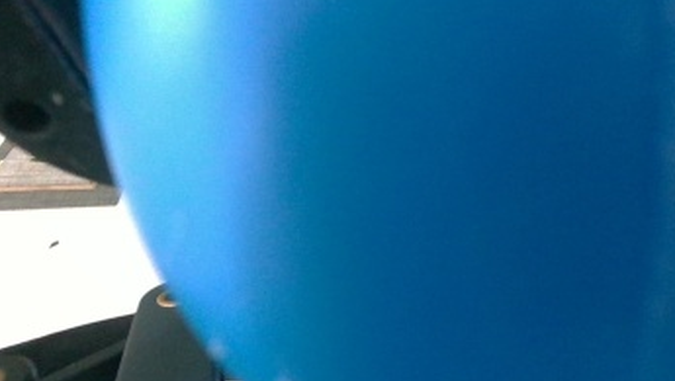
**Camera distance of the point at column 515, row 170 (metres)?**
About 0.044 m.

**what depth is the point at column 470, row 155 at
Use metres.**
The depth is 0.044 m.

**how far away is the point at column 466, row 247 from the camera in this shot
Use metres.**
Close to 0.046 m.

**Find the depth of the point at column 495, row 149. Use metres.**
It's about 0.044 m away.

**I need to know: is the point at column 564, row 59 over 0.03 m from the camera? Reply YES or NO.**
YES

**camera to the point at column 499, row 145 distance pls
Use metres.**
I'd say 0.044 m.

